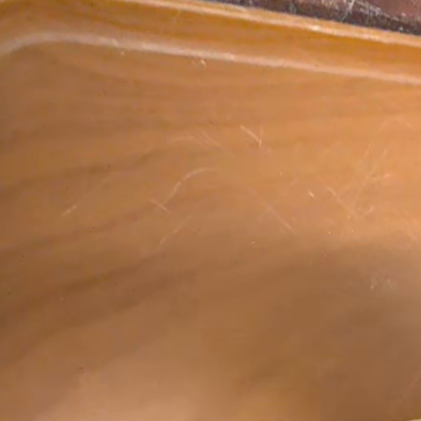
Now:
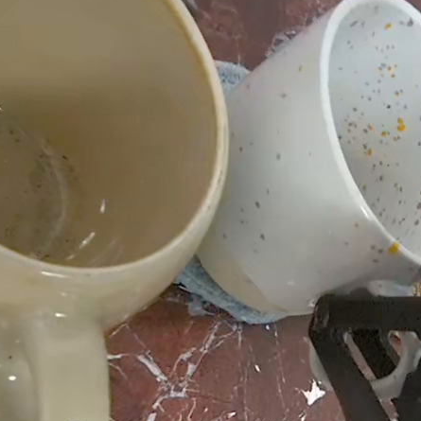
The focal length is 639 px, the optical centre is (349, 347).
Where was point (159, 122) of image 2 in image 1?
out of view
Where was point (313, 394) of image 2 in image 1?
out of view
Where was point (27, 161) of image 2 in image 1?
out of view
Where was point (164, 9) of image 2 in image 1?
out of view
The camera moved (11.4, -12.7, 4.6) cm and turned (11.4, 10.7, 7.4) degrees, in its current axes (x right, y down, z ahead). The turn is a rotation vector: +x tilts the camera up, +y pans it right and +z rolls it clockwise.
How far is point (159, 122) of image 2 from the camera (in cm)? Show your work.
In image 1: out of view, so can't triangulate
Depth by eye ≈ 18.3 cm
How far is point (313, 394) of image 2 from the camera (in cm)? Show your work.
In image 1: out of view, so can't triangulate
Depth by eye ≈ 30.3 cm
